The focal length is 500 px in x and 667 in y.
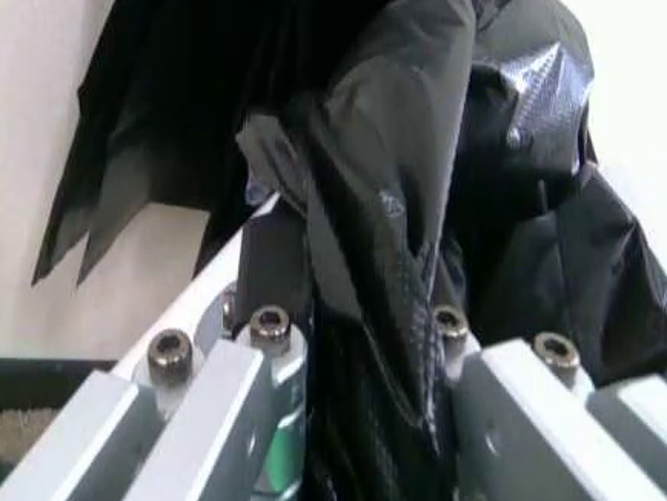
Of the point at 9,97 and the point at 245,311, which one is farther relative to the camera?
the point at 9,97

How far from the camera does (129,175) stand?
292 mm

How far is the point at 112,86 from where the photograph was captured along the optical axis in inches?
9.67

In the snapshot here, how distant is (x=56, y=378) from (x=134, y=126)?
290mm

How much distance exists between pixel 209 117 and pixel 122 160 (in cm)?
5.6

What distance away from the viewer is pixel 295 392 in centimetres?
9.0

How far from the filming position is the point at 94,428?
0.069 metres

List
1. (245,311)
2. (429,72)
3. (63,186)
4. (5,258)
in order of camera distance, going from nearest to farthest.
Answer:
(245,311)
(429,72)
(63,186)
(5,258)

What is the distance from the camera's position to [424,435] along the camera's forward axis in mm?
92

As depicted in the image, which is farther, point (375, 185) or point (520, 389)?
point (375, 185)

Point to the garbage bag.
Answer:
(411, 145)

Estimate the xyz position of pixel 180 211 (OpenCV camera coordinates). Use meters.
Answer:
(-0.136, -0.026, 0.429)

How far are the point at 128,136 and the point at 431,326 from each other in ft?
0.734

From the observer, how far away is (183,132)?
296 mm

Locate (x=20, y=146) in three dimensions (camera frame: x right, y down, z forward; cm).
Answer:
(-22.0, -5.4, 32.6)

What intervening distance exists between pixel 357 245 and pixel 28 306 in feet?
1.320

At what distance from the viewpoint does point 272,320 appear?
9.4cm

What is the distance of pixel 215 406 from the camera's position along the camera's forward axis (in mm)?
71
